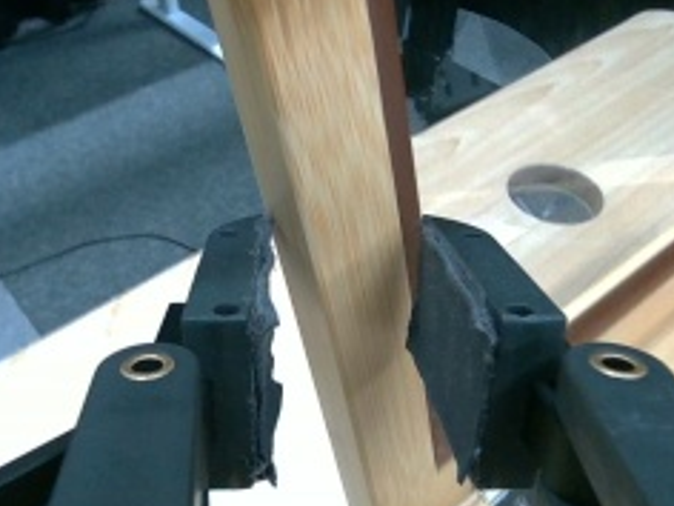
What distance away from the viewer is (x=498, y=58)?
4.885 feet

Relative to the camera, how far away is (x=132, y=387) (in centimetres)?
7.0

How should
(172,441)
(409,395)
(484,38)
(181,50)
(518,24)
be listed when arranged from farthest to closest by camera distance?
1. (181,50)
2. (484,38)
3. (518,24)
4. (409,395)
5. (172,441)

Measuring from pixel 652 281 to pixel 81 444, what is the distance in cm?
16.4

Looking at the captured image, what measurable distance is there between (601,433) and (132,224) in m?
1.298

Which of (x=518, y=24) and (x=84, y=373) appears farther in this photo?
(x=518, y=24)

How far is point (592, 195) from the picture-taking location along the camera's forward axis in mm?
342

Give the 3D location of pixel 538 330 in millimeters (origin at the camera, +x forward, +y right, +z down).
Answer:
(79, 25, 10)

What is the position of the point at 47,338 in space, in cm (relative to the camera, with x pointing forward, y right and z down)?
(26.6, -12.9, 3.8)

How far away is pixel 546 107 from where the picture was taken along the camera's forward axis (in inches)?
15.86

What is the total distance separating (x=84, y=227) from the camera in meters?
1.269

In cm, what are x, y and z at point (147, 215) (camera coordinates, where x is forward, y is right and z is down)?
(129.8, -40.3, -7.8)

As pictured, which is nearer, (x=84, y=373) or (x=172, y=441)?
(x=172, y=441)

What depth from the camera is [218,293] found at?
8.6 centimetres

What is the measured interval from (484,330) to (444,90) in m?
1.489

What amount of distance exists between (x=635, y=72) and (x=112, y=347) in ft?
1.241

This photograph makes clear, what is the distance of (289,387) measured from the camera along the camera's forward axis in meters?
0.252

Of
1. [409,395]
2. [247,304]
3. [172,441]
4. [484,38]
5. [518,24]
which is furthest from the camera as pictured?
[484,38]

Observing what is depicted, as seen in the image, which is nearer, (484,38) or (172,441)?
(172,441)

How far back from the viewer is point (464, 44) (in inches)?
58.30

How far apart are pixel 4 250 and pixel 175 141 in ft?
1.535

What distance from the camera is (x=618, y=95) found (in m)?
0.414
